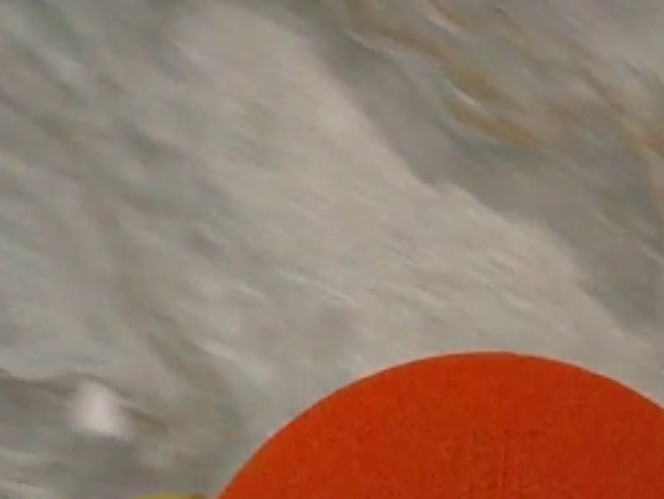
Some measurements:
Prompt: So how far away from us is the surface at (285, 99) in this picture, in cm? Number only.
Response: 27.6

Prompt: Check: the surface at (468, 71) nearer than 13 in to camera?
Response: yep

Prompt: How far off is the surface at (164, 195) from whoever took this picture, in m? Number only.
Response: 0.306

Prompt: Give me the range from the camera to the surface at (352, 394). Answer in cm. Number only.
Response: 8.2

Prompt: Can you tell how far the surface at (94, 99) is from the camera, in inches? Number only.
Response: 12.8

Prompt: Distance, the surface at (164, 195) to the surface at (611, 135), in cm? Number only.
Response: 14.2

